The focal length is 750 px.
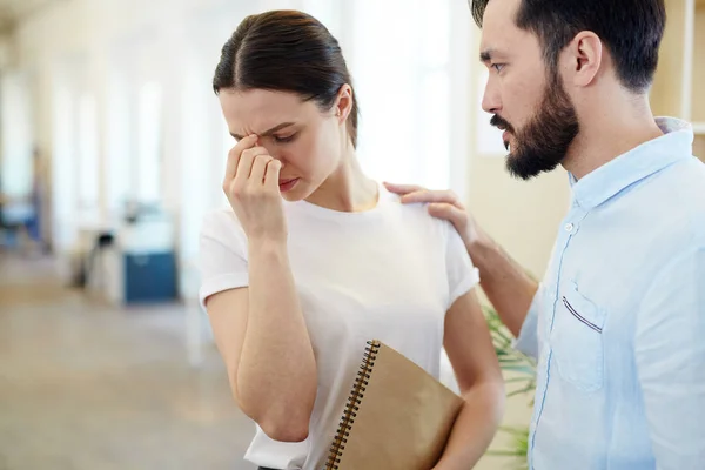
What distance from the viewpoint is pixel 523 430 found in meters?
2.24

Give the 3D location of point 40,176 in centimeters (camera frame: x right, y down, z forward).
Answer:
(-508, -95, 1216)

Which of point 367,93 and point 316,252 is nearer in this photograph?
point 316,252

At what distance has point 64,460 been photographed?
12.0ft

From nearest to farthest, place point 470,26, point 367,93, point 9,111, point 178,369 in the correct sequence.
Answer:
point 470,26, point 367,93, point 178,369, point 9,111

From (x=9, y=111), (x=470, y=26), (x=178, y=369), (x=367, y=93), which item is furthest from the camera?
(x=9, y=111)

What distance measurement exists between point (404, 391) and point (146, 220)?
6.63 metres

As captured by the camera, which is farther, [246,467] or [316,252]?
[246,467]

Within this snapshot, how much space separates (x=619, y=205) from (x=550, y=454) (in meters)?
0.39

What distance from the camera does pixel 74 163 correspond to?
11.7 m

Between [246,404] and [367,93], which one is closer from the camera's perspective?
[246,404]

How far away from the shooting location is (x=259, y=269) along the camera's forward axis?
1258 mm

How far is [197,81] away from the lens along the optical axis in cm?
734

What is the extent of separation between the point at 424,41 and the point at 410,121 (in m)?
0.43

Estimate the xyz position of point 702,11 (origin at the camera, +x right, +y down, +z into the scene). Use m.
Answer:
(1.02, -0.65, 2.18)

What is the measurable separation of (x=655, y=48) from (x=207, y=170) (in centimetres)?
654

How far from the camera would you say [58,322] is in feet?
22.1

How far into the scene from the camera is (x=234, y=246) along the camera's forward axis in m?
1.37

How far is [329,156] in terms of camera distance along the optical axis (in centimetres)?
144

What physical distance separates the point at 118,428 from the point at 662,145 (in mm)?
3714

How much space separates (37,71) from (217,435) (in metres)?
10.5

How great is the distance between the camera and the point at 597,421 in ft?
3.43

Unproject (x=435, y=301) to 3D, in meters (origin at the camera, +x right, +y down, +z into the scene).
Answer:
(0.16, 0.13, 1.48)
